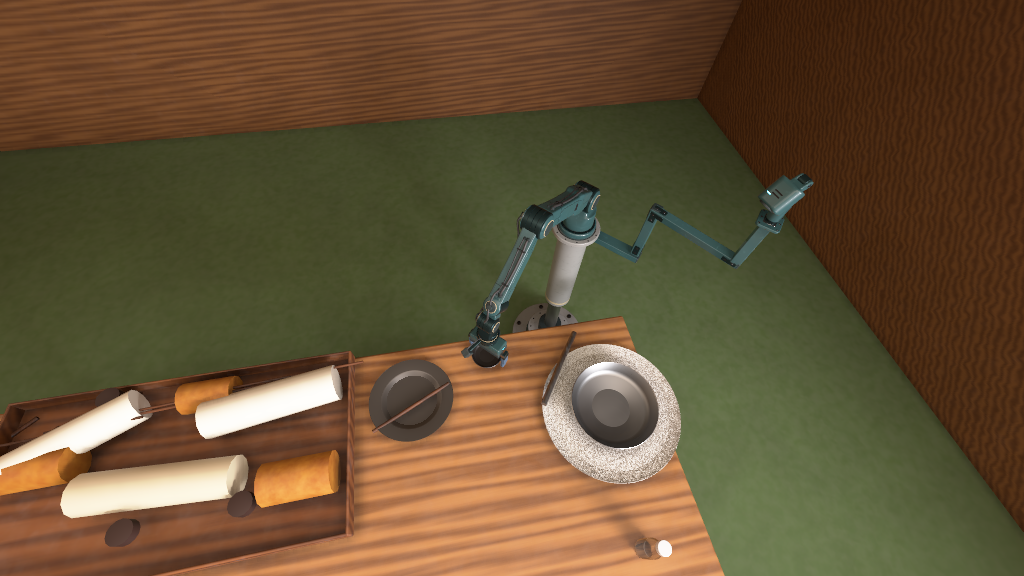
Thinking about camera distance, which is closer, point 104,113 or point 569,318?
point 569,318

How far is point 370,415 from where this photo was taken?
1234 mm

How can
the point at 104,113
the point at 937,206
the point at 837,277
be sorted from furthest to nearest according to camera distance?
the point at 104,113 → the point at 837,277 → the point at 937,206

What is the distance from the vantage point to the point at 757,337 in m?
2.314

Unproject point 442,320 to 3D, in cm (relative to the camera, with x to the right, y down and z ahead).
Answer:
(-39.0, 18.2, 227.4)

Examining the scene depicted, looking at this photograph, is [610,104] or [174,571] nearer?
[174,571]

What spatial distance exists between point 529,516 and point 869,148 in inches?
104.09

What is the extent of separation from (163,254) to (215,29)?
1.410 metres

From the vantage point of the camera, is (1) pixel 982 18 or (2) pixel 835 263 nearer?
(1) pixel 982 18

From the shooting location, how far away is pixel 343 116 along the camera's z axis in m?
3.105

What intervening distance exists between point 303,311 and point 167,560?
1389 mm

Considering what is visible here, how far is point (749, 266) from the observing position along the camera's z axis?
102.12 inches

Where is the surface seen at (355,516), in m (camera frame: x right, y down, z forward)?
(-0.426, 0.622, 1.103)

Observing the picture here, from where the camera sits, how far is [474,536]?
3.581ft

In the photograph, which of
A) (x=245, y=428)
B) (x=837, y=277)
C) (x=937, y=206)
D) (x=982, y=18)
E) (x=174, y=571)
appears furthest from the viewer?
(x=837, y=277)

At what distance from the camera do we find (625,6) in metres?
2.845

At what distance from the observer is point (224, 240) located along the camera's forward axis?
2.502 meters

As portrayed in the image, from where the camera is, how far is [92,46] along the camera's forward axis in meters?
2.433

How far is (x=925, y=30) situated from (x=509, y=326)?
2474 mm

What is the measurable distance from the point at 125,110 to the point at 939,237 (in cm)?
489.1

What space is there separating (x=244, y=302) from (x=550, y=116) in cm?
259.5

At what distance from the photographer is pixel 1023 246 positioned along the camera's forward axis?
1705 millimetres

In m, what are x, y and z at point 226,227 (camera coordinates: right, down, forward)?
(-1.801, -0.382, 2.558)
